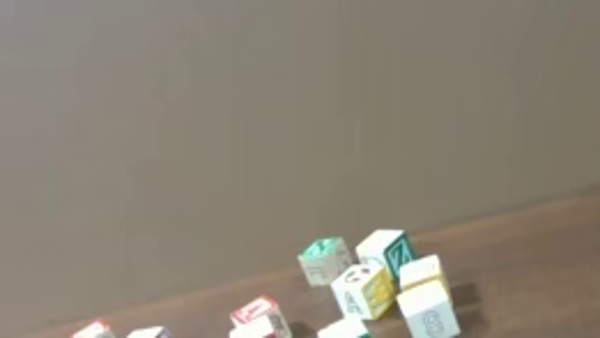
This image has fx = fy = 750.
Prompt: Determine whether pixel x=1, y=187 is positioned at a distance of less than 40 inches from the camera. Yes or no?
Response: yes

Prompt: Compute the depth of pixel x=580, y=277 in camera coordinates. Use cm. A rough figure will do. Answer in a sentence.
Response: Along the camera's viewing axis, pixel x=580, y=277 is 47 centimeters out.

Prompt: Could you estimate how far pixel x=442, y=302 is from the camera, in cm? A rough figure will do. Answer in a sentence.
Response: Pixel x=442, y=302 sits 46 centimeters from the camera.

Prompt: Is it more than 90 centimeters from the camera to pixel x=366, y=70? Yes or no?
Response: no

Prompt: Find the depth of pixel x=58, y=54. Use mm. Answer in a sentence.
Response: Pixel x=58, y=54 appears at a camera distance of 673 millimeters.

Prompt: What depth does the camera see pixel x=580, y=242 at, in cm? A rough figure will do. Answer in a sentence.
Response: Along the camera's viewing axis, pixel x=580, y=242 is 52 centimeters out.

